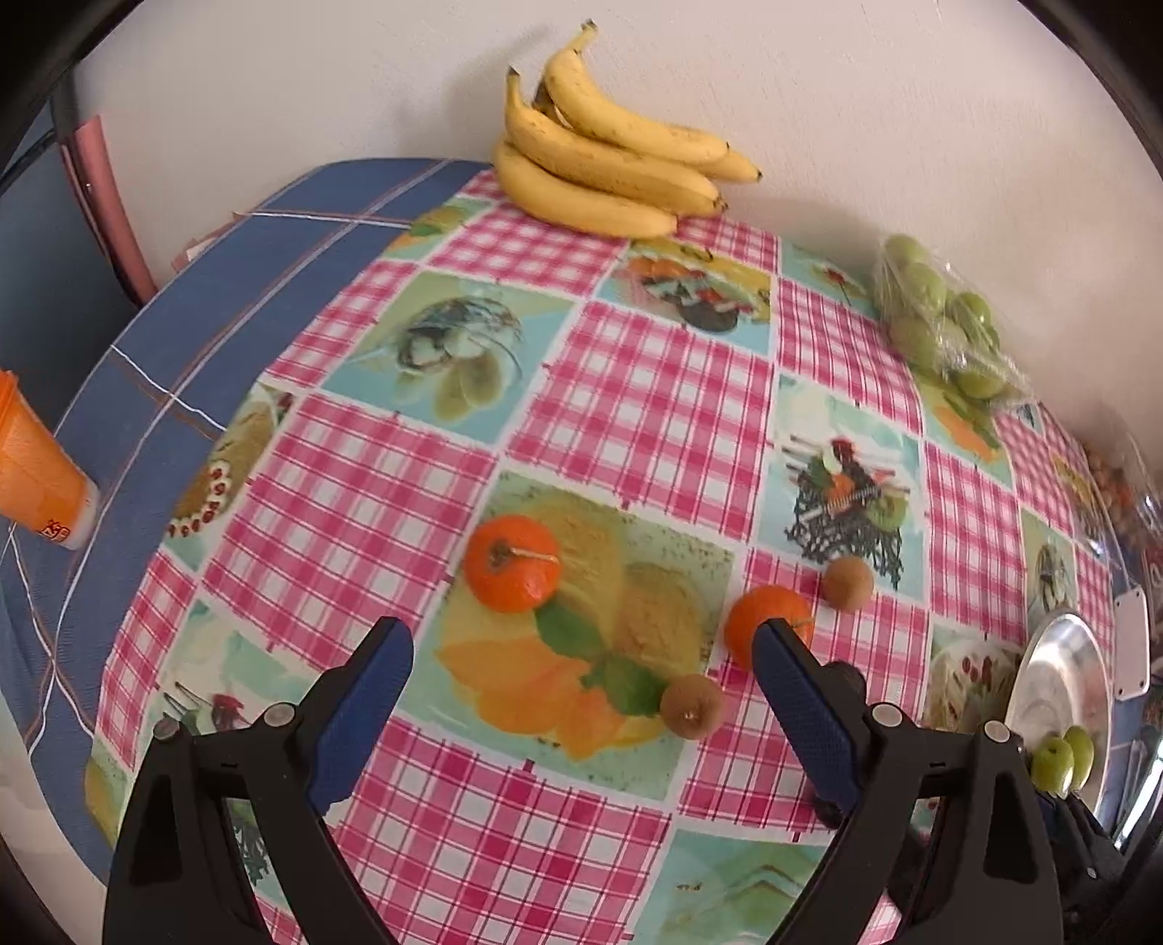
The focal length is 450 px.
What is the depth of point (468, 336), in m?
0.244
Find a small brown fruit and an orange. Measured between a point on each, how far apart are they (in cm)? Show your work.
Small brown fruit: at (692, 700), depth: about 14.6 cm
Orange: at (510, 559), depth: about 15.5 cm
Gap in the image plane: about 8.3 cm
Depth gap = 15.5 - 14.6 = 0.9 cm
Distance = sqrt(gap in the image plane^2 + depth gap^2) = sqrt(8.3^2 + 0.9^2) = 8.3 cm
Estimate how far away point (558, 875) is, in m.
0.128
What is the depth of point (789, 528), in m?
0.206
